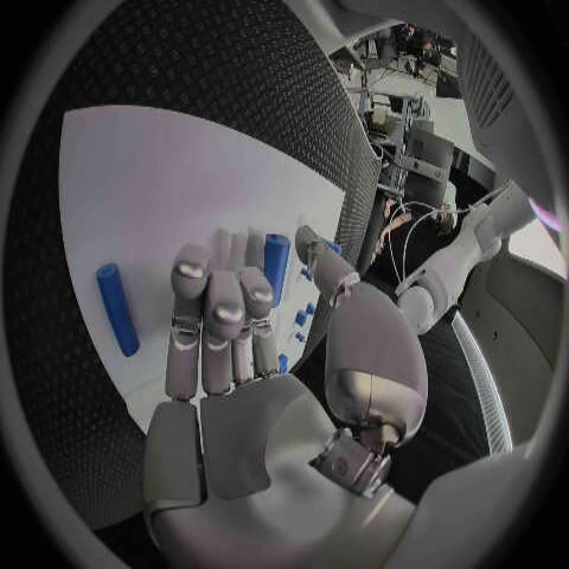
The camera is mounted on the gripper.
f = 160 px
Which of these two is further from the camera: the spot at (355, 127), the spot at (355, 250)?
The spot at (355, 250)

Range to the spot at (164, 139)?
6.5 centimeters

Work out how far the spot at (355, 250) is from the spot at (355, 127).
36.2 centimeters

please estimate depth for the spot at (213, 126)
8.4 centimeters

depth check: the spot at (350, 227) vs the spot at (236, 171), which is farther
The spot at (350, 227)

